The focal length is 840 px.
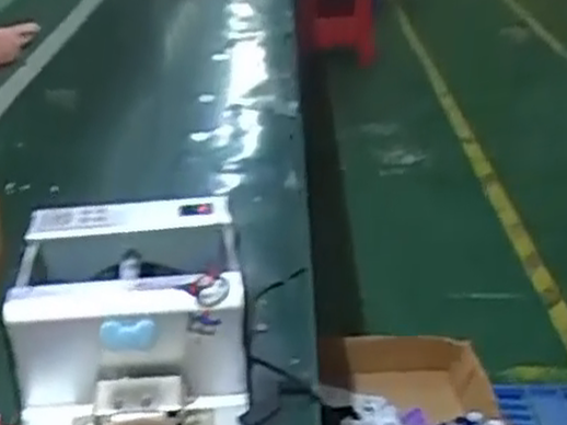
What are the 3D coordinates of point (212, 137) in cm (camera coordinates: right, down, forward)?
(-9.0, -9.4, 105.6)

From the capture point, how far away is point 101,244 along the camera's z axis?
1.605 feet

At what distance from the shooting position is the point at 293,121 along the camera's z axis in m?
1.079

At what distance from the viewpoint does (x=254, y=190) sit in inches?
34.80

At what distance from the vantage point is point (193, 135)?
41.66 inches

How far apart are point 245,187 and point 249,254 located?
14.4 cm

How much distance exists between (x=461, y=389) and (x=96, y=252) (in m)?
0.671

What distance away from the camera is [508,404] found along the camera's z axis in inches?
42.55

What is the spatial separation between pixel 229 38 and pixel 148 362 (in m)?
1.179

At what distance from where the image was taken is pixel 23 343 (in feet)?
1.381

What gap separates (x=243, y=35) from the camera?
155.2 cm

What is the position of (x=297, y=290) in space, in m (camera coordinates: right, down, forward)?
(0.010, 0.067, 0.720)

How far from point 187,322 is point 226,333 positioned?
21mm

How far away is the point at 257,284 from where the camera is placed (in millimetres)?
730

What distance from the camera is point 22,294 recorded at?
41.7 cm

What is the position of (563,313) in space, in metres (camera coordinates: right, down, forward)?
(0.611, 0.227, 1.962)

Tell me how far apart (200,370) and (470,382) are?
671 millimetres

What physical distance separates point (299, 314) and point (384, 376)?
0.471 meters
